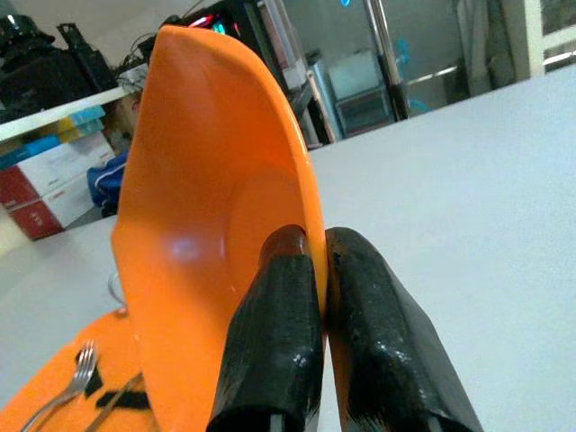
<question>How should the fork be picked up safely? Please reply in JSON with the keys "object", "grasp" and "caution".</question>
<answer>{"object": "fork", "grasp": "pinch it across the middle of the handle", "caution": "keep clear of the pointed tines and avoid bumping the utensil beside it"}</answer>
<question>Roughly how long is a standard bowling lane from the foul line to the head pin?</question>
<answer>It is 60 feet, or about 18.3 metres.</answer>
<question>What's the z-distance of the orange bowl at 206,225 from the camera? (Unit: m) Return JSON.</question>
<answer>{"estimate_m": 0.209}</answer>
<question>which one is more distant point 70,387 or point 76,42
Return JSON.</question>
<answer>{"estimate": "point 76,42"}</answer>
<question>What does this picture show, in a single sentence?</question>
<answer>A gripper with black fingers holds an orange bowl by its rim over a light-coloured table, with a fork nearby.</answer>
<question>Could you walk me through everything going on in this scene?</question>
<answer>Two black gripper fingers are pinching the rim of an orange bowl, holding it tilted above a pale tabletop. At the lower left, a fork and another thin utensil lie on an orange surface. Behind them are a shelf with dark equipment, some red and white boxes, and a metal pole.</answer>
